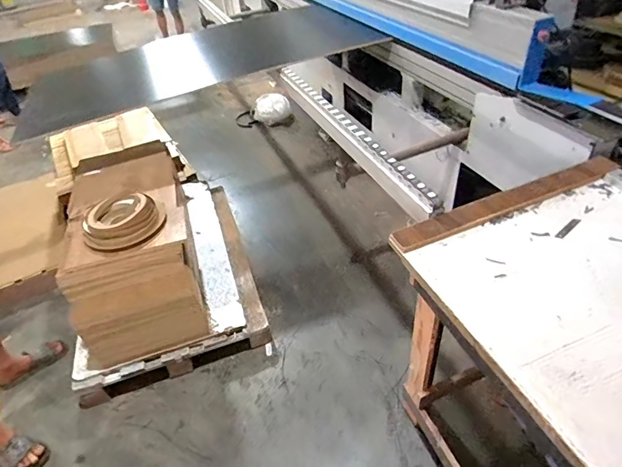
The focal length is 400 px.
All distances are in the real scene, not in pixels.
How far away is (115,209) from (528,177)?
1.681 meters

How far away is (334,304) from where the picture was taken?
198.6 centimetres

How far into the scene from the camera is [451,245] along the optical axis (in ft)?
3.326

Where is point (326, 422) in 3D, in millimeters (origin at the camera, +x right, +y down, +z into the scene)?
(63, 759, 1618)

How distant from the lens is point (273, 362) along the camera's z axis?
1809mm

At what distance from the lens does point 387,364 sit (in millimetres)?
1725

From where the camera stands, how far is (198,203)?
2548 millimetres

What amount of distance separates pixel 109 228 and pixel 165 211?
22.4cm

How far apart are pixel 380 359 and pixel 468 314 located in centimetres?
95.1

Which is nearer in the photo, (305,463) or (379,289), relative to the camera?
(305,463)

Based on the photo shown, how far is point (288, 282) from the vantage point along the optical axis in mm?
2148

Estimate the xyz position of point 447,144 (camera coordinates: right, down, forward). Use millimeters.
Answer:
(637, -413, 1877)

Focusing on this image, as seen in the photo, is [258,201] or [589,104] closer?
[589,104]

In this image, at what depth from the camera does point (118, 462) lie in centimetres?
155.0

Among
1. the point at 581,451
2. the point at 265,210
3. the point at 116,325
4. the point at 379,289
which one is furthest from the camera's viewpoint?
the point at 265,210

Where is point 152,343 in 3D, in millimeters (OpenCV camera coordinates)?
(-661, 460, 1680)

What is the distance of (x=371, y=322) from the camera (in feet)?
6.401

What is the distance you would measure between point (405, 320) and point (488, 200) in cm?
98.2

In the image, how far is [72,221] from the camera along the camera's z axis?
1671 mm

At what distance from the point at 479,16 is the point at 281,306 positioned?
59.35 inches

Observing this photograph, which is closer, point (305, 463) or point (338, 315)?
point (305, 463)

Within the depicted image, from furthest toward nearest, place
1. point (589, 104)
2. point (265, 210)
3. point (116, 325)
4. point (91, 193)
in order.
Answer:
point (265, 210), point (91, 193), point (116, 325), point (589, 104)

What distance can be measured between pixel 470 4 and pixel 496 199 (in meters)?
0.924
